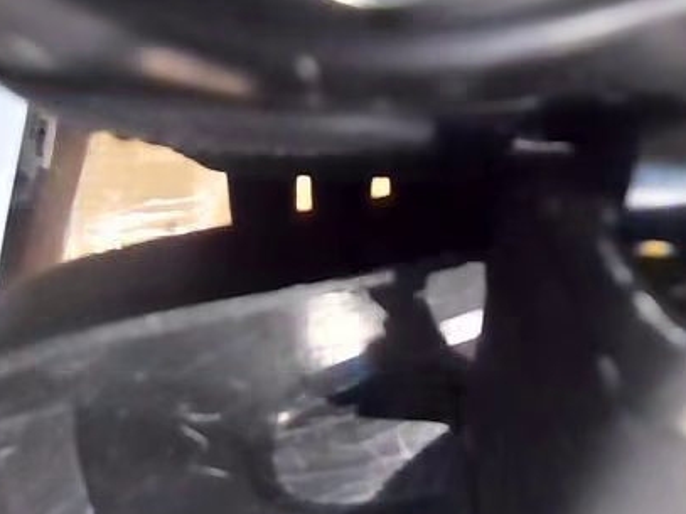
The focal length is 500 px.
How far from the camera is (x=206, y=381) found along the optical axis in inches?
4.39

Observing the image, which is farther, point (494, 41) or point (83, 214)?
point (83, 214)

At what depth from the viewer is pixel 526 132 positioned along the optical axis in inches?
2.14

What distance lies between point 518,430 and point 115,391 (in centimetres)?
8.4

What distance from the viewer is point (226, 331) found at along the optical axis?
10.8cm

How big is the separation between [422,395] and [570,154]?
2.92 inches

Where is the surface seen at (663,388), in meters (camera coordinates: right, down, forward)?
(0.028, 0.012, 0.043)

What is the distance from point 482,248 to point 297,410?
66mm

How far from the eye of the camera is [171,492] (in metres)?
0.13

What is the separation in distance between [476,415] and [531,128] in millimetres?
43

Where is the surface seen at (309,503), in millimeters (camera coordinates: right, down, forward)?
(-9, 65, 134)

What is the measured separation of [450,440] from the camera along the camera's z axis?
12.6 centimetres

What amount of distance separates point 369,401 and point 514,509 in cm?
5.6

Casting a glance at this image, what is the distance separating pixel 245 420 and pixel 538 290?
3.30 inches

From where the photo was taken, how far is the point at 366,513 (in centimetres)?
13.8

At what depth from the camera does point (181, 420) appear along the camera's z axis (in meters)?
0.12

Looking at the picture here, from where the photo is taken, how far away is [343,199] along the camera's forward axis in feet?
0.28

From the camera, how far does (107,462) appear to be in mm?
120

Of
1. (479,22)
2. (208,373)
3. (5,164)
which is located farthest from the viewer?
(5,164)

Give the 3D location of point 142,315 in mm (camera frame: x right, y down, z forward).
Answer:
(-27, 8, 72)

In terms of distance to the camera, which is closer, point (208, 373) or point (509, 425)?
point (509, 425)

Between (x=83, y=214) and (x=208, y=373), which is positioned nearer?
(x=208, y=373)

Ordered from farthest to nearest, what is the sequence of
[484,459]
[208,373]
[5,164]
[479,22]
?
1. [5,164]
2. [208,373]
3. [484,459]
4. [479,22]
